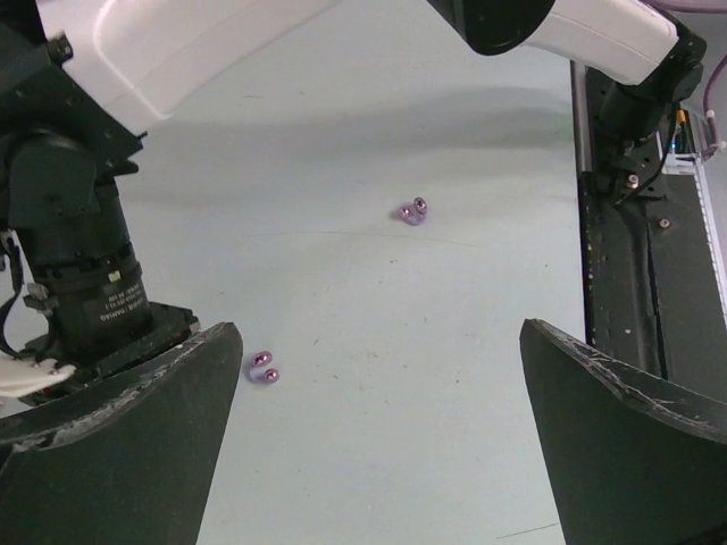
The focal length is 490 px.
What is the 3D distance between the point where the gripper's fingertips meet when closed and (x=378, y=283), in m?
0.326

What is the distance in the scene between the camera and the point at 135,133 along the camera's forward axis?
9.80 inches

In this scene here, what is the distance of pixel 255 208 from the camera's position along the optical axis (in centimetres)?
52.9

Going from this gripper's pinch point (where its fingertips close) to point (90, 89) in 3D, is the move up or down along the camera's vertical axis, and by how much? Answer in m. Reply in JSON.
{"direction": "up", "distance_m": 0.102}

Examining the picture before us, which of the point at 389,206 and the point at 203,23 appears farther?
the point at 389,206

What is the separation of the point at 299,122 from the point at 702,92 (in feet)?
1.586

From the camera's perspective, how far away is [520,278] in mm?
466

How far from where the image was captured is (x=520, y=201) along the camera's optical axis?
510mm

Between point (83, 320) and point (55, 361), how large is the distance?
3.1 centimetres

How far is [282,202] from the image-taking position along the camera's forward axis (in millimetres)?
530

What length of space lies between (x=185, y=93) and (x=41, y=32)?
66mm

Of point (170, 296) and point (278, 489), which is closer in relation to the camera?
point (278, 489)

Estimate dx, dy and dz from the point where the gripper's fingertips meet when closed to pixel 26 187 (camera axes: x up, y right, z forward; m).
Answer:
(0.060, -0.168, 0.093)

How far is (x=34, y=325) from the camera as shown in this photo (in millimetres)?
477

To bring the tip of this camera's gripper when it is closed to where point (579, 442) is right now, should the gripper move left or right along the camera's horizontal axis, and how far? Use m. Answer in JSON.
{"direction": "right", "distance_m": 0.042}

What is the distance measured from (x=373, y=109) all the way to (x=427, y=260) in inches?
8.61

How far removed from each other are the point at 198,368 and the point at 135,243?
44.5 centimetres

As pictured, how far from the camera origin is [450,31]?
0.653 m

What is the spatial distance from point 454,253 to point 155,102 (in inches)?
12.54

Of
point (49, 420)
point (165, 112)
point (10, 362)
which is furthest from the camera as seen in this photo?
point (10, 362)

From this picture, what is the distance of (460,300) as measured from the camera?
1.509ft

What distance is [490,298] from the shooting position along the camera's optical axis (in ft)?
1.505

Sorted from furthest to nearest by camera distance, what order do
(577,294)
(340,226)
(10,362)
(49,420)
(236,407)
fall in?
(340,226), (577,294), (236,407), (10,362), (49,420)

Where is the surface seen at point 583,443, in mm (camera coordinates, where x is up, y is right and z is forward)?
(-36, 46, 101)

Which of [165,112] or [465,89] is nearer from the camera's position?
[165,112]

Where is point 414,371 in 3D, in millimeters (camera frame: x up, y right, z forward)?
(-88, 45, 430)

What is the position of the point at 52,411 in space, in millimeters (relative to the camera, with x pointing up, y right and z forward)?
(-23, -52, 84)
